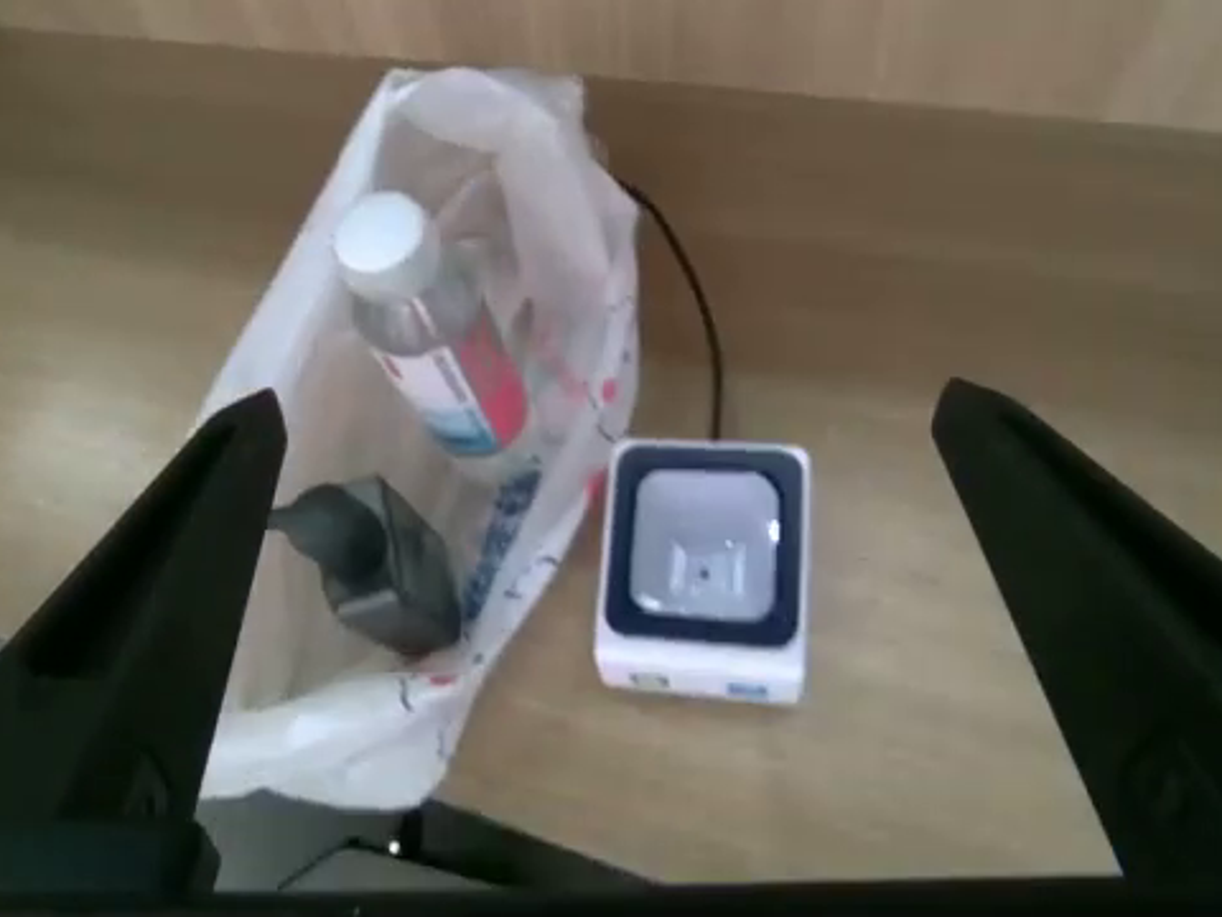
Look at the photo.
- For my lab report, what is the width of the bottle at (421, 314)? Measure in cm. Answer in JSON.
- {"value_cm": 5.1}
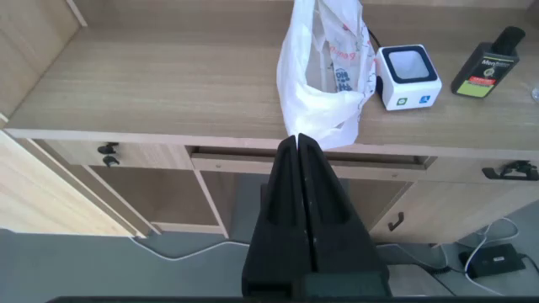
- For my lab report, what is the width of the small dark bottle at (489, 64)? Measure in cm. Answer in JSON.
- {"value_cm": 7.3}
